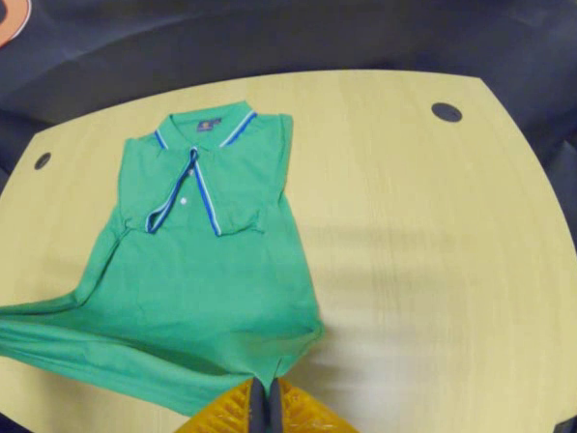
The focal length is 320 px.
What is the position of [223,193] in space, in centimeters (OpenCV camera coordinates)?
(-8.6, -3.5, 40.9)

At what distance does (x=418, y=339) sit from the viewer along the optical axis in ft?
0.927

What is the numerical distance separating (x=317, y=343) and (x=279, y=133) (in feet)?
1.123

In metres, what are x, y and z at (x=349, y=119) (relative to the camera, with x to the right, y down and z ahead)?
(0.100, -0.179, 0.476)

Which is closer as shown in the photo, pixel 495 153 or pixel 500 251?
pixel 500 251

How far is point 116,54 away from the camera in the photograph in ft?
1.552

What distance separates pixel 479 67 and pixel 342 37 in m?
0.304

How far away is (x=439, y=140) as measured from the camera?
434mm

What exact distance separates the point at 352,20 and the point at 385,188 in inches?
14.25

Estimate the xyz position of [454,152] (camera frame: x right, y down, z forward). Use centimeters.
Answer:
(25.3, -11.6, 41.8)

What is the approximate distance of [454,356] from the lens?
0.266m

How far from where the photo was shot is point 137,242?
38.2 centimetres

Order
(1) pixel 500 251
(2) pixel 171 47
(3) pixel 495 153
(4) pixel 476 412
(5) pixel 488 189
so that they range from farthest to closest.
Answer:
(2) pixel 171 47
(3) pixel 495 153
(5) pixel 488 189
(1) pixel 500 251
(4) pixel 476 412

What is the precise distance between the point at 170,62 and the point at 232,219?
0.419 metres

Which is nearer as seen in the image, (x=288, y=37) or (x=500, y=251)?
(x=500, y=251)

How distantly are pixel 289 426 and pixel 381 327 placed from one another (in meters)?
0.234

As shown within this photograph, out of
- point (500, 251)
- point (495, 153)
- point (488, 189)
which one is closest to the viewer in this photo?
point (500, 251)

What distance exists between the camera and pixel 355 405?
0.253 m

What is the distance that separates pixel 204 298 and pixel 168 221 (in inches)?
5.22

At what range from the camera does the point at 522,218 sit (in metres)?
0.343

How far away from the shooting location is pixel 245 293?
0.331 metres

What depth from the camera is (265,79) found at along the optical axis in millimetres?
568

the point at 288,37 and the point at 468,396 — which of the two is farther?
the point at 288,37
